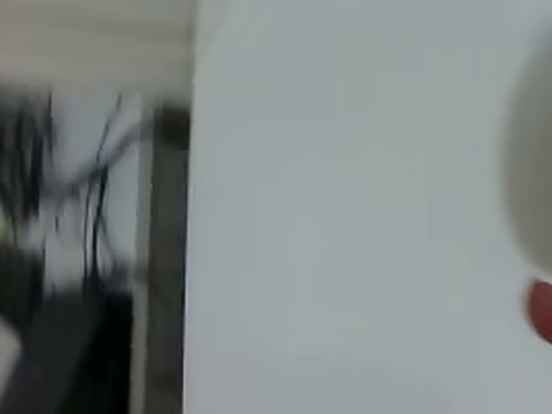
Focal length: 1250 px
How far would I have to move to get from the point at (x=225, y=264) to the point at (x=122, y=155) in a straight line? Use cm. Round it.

57 cm.

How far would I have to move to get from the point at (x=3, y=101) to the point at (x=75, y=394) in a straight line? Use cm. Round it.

84 cm.

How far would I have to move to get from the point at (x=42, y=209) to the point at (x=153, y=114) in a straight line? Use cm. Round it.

50 cm.

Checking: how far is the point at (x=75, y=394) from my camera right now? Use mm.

1348 mm.

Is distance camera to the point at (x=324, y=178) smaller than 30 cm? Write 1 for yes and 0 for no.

0

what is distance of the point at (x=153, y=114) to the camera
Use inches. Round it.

52 in.

